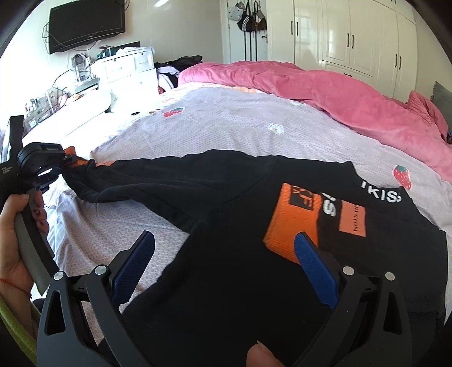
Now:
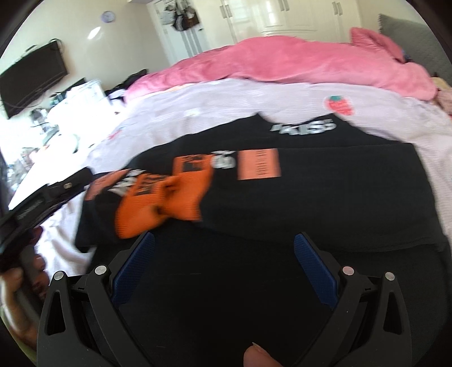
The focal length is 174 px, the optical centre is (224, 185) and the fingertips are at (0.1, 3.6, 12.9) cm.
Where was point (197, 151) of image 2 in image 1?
[296, 182]
